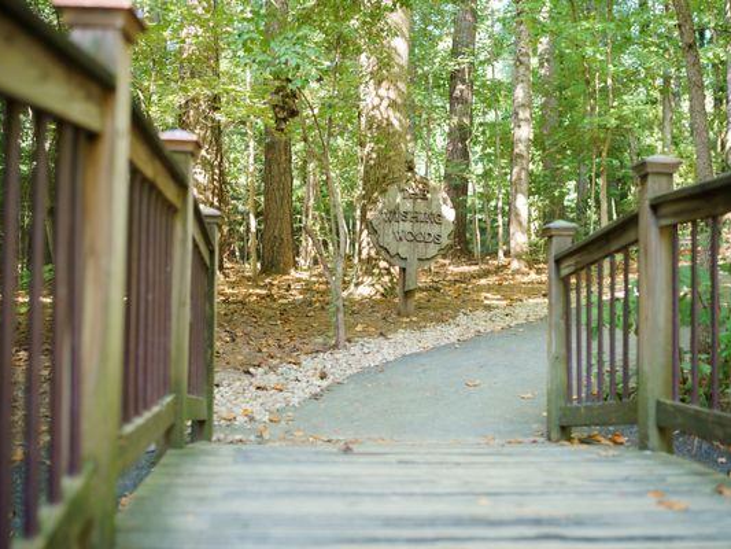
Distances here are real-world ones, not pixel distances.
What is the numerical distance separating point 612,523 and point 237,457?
146cm

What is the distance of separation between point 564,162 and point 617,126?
2614mm

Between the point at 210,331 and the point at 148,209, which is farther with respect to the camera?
the point at 210,331

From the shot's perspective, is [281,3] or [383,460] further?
[281,3]

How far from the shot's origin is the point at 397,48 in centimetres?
1162

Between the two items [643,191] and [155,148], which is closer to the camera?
[155,148]

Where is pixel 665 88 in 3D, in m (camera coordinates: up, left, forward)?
(4.23, -6.84, 17.29)

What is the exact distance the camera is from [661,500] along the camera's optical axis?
2437 mm

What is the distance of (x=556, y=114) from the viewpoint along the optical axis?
2029cm

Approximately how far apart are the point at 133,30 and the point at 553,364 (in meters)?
3.59

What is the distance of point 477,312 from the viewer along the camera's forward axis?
11.7 metres

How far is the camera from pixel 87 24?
1935mm

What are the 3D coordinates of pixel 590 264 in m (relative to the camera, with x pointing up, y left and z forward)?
(0.06, -1.25, 4.23)

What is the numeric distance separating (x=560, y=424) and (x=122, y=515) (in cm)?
318

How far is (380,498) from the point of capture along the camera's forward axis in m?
2.40

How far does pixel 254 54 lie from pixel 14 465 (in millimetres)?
4904

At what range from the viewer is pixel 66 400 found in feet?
5.80

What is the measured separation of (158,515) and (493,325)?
28.3 ft

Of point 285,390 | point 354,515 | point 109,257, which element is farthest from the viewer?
point 285,390

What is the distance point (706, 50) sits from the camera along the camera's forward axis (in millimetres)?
12569

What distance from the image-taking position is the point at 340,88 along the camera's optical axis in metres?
8.71

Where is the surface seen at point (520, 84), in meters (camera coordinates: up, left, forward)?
(3.99, -3.26, 16.01)

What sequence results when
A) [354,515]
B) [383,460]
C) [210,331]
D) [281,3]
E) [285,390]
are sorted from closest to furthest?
[354,515] < [383,460] < [210,331] < [285,390] < [281,3]
